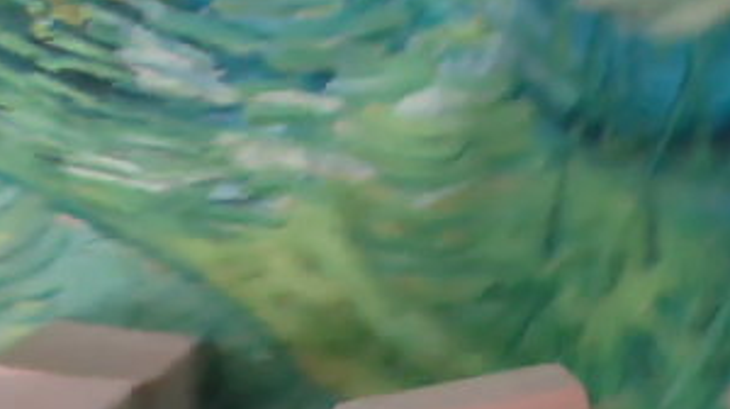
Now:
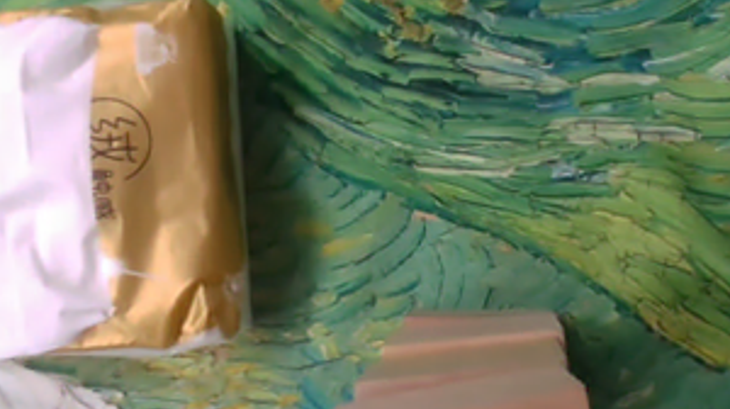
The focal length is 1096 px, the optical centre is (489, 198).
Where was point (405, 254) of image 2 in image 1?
[46, 258]
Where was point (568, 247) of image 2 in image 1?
[223, 275]
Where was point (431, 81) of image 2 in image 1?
[83, 73]
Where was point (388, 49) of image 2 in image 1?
[37, 29]
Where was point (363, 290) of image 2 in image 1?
[0, 291]
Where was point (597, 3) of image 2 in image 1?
[280, 9]
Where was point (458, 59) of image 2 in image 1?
[116, 52]
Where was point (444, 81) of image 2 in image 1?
[96, 75]
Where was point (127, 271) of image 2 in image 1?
out of view
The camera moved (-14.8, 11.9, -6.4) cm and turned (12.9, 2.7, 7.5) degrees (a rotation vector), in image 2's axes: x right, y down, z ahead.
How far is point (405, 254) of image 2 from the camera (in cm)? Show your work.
In image 1: (46, 258)
Lens distortion: small
Without the rotation = (46, 258) rotated by (-12.9, -2.7, -7.5) degrees = (-8, 582)
Disparity in x = -8 - 405 = -413 px
Pixels from centre = -8 - 489 = -497 px
Depth = (focal length * move right - pixels from centre * move ahead) / disparity = (1096 * (-14.8) - (-497) * (-6.4)) / (-413) = (-16220.8 - 3180.8) / (-413) = -19401.6 / (-413) = 47.0 cm
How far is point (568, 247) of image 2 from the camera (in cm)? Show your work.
In image 1: (223, 275)
Lens distortion: small
Without the rotation = (223, 275) rotated by (-12.9, -2.7, -7.5) degrees = (184, 574)
Disparity in x = 184 - 568 = -384 px
Pixels from centre = 184 - 489 = -305 px
Depth = (focal length * move right - pixels from centre * move ahead) / disparity = (1096 * (-14.8) - (-305) * (-6.4)) / (-384) = (-16220.8 - 1952) / (-384) = -18172.8 / (-384) = 47.3 cm
